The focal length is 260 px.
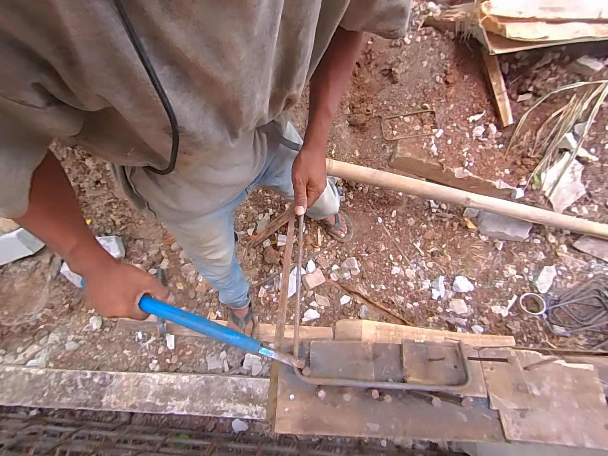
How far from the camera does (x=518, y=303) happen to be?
3.789 ft

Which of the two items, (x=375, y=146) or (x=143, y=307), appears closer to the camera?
(x=143, y=307)

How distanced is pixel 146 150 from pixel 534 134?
157.4 centimetres

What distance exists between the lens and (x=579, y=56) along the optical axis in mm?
1095

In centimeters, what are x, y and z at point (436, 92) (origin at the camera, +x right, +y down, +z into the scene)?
(58.5, -60.1, 116.5)

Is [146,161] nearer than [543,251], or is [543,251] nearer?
[146,161]

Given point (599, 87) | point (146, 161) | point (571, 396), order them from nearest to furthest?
point (146, 161) < point (571, 396) < point (599, 87)

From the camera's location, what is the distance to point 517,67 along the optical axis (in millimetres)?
1209

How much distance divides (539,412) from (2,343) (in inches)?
65.81

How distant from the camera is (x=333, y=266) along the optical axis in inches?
46.60

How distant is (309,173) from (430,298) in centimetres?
99.0

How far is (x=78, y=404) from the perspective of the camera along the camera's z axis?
947 millimetres

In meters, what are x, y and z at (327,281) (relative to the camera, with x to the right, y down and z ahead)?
(0.104, 0.237, 1.162)

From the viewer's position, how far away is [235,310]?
1.035m

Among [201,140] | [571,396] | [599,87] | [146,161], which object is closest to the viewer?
[201,140]

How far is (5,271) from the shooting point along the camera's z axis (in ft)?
3.744

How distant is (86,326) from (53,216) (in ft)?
3.331

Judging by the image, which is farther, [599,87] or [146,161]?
[599,87]

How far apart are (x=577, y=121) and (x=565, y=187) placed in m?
0.285

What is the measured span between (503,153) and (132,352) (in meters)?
1.836

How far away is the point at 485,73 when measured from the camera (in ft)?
3.876

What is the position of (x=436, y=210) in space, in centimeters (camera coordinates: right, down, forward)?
(63.2, -8.4, 125.5)

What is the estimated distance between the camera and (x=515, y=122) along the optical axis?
1203 mm
